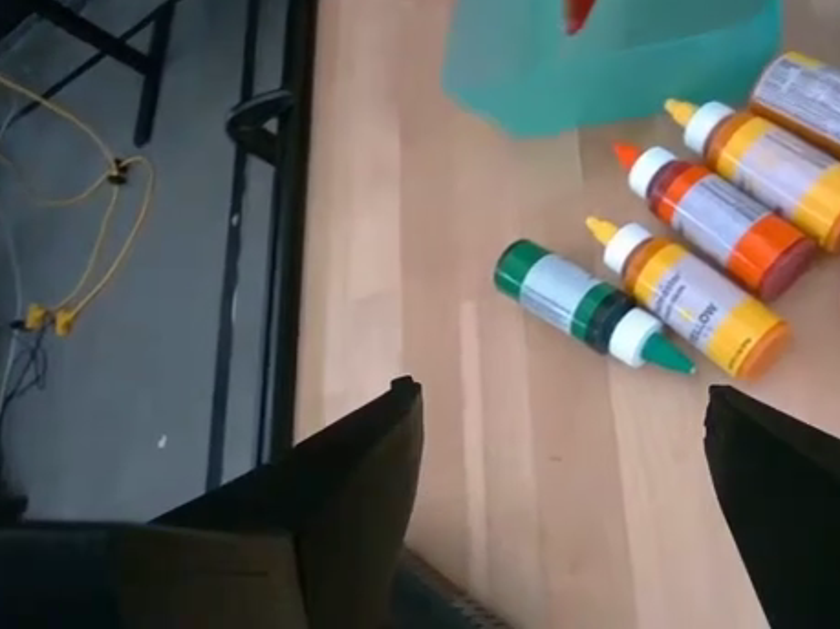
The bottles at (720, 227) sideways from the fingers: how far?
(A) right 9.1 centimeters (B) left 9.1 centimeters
(A) right 9.1 centimeters
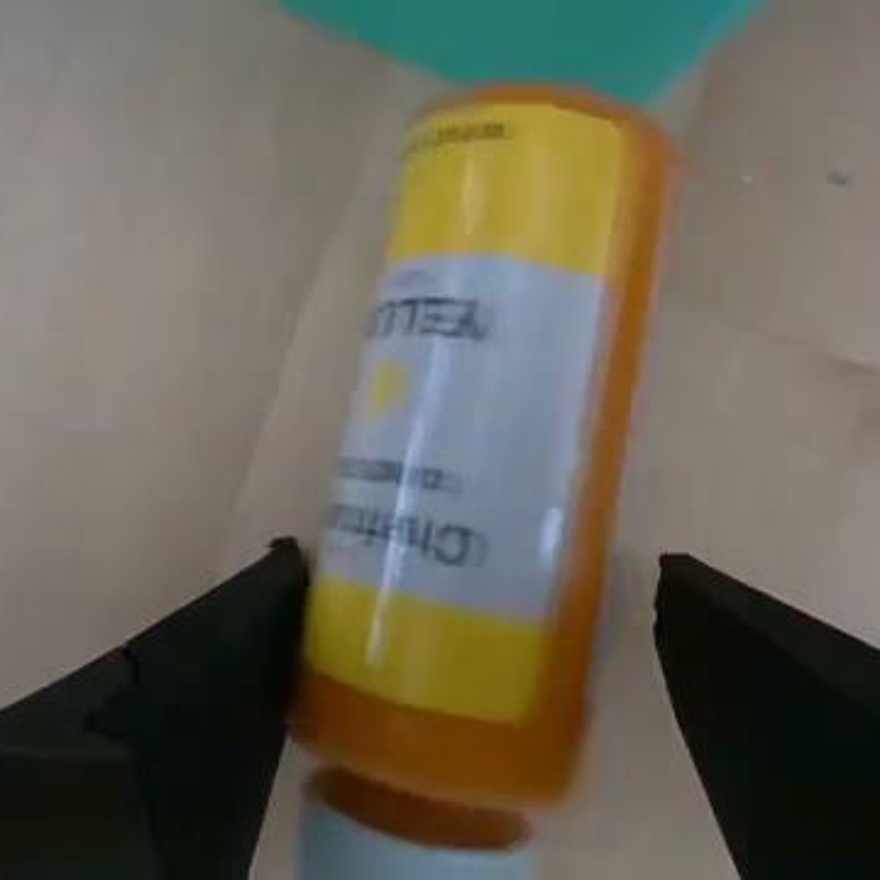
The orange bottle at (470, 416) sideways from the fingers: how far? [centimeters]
left 0.3 centimeters
